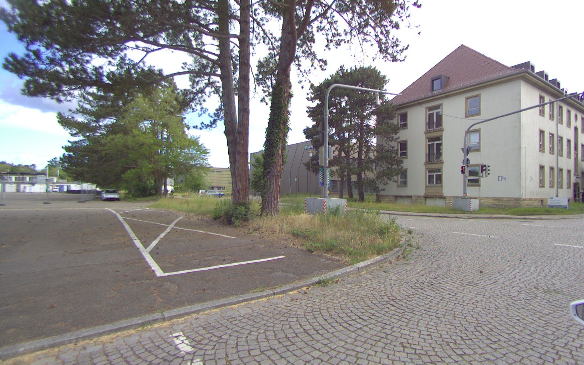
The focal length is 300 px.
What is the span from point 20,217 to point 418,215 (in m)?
18.3

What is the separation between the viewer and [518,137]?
1088 inches

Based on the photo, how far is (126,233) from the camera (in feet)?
28.4

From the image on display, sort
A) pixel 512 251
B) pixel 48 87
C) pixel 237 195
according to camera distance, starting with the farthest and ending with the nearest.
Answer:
1. pixel 237 195
2. pixel 48 87
3. pixel 512 251

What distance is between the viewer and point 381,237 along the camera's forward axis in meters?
8.22

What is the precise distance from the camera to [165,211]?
14.9 metres

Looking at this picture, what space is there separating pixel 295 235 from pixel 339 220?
9.64 feet

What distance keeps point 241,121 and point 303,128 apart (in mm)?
27491

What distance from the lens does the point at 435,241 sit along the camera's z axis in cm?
881

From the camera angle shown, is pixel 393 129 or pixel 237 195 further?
pixel 393 129

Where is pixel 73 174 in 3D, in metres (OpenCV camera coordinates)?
(-31.57, -1.37, 42.90)

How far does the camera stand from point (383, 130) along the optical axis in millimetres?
32832

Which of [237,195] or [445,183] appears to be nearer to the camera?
[237,195]

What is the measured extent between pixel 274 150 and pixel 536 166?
3196 centimetres

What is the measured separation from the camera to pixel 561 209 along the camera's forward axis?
2326 cm

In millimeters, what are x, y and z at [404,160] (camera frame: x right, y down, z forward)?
(13796, -2891, 37498)

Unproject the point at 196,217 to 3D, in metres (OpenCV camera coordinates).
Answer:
(-4.06, 1.31, 12.41)

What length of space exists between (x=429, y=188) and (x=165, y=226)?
31743 mm

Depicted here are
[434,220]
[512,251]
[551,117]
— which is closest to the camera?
[512,251]

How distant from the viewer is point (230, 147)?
39.8 feet

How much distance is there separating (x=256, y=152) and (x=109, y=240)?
3469cm

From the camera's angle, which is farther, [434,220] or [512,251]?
[434,220]

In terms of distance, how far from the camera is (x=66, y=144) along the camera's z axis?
119 feet
